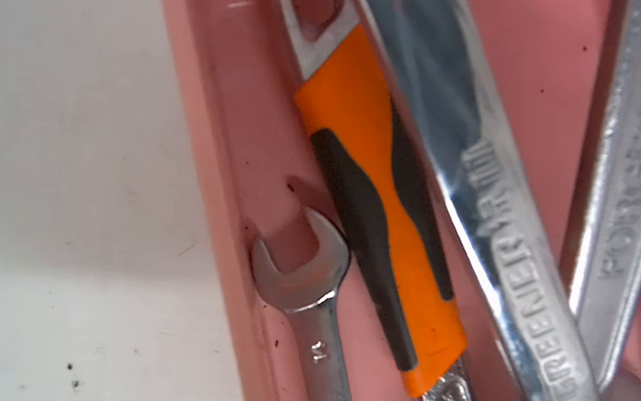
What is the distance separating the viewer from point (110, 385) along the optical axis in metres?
0.14

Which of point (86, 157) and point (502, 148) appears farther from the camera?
point (86, 157)

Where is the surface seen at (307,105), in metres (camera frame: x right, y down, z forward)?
(-0.004, -0.024, 0.141)

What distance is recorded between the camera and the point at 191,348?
5.75 inches

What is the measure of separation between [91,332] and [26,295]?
2.1 centimetres

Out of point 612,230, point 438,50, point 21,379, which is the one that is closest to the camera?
point 438,50

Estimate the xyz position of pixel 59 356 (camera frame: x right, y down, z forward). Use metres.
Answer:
(-0.081, 0.045, 0.138)

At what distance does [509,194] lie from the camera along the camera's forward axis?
0.312 ft

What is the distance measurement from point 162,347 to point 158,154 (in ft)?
0.19

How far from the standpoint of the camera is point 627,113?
108mm

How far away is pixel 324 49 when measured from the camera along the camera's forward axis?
140 millimetres

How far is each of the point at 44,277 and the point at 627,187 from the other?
0.514 ft

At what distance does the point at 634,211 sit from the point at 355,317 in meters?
0.08

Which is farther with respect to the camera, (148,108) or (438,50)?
(148,108)

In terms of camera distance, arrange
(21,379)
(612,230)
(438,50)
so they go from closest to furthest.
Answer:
(438,50) < (612,230) < (21,379)

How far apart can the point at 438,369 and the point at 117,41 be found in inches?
5.36

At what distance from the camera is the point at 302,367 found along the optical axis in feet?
0.48

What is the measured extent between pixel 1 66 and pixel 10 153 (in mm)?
24

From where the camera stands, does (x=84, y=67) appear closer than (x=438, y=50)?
No

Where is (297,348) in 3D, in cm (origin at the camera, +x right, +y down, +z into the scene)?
(-0.8, 4.5, 14.7)

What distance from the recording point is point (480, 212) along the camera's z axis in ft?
0.31

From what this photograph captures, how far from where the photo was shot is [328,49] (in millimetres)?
140

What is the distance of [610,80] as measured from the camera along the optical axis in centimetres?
10.8
